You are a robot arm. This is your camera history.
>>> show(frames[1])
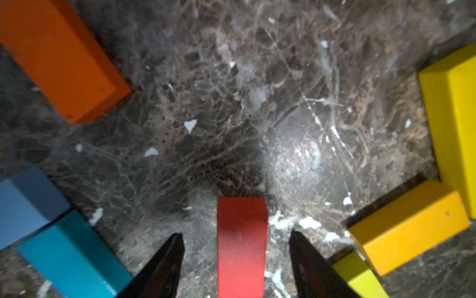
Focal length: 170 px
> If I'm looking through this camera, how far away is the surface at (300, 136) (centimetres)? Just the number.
9.9
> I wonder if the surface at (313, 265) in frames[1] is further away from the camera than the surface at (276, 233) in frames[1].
No.
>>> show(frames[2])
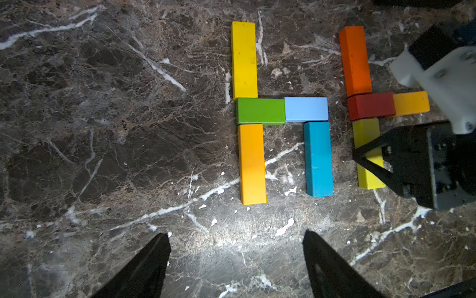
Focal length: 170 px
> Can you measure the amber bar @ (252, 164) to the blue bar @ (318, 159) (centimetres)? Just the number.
8.7
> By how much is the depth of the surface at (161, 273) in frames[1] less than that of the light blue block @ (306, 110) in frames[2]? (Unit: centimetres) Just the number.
14.7
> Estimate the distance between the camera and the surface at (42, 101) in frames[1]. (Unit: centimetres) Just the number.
9.0
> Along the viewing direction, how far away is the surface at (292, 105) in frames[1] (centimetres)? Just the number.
9.5
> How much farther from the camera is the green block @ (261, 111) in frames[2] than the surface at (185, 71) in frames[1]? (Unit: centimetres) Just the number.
11.7
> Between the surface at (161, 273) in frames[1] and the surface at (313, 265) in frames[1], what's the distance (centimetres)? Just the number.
6.3
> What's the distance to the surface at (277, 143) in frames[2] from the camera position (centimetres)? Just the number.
22.4
